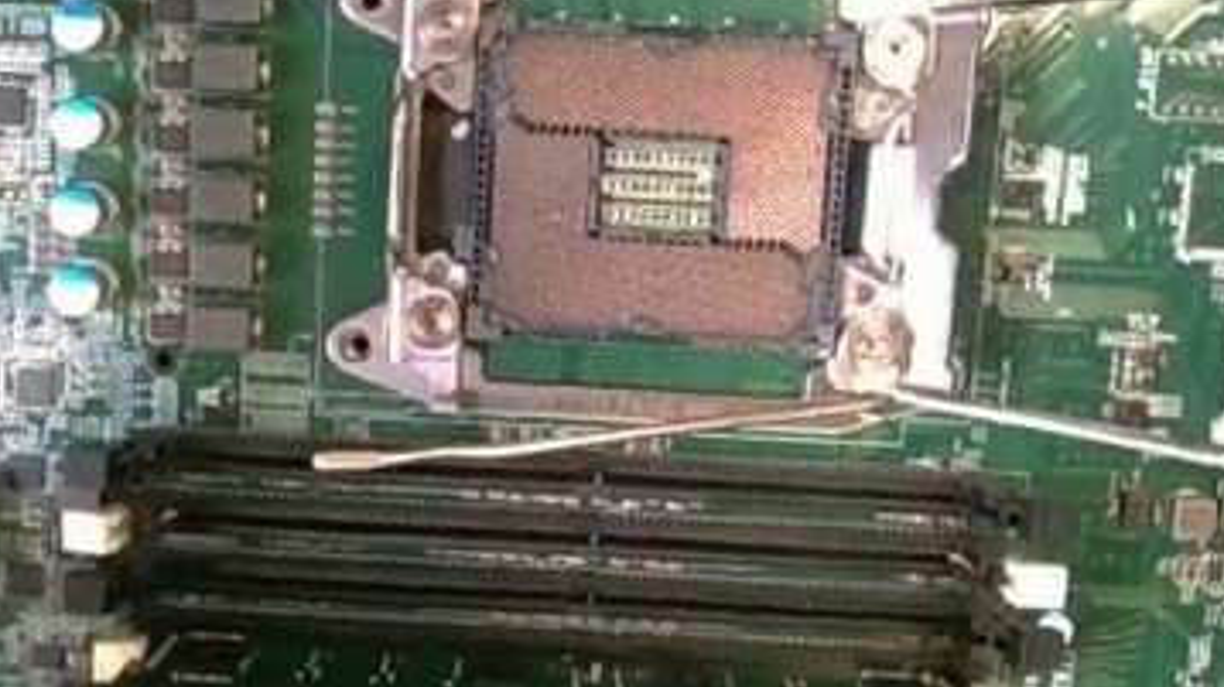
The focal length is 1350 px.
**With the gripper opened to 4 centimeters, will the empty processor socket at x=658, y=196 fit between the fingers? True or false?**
False

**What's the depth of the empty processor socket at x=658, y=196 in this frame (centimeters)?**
21.4 centimeters

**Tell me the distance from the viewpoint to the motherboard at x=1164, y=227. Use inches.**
8.4 inches

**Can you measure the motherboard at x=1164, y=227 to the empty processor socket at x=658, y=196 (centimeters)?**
8.1 centimeters

